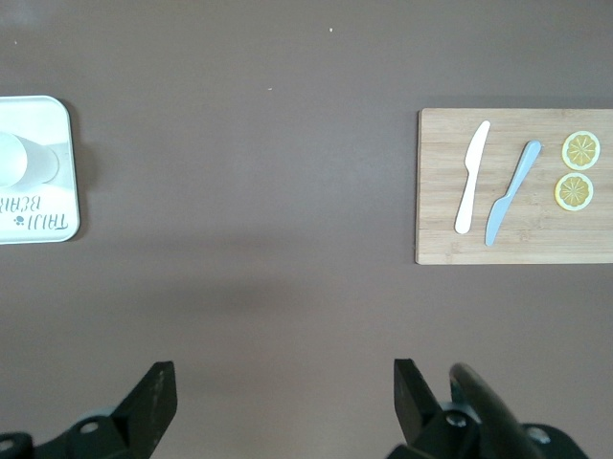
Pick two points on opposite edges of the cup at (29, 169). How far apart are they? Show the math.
Physical size ≈ 6.3 cm
Edges: (29, 141), (29, 185)
Size in the image = 185 - 141 = 44 px
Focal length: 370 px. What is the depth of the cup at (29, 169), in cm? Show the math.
Depth = focal length · physical size / size in the image = 370 · 6.3 / 44 = 53.0 cm
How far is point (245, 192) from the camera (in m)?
0.574
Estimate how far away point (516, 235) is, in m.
0.575
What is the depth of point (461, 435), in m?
0.098
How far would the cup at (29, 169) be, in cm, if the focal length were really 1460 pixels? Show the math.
Depth = focal length · physical size / size in the image = 1460 · 6.3 / 44 = 209.0 cm
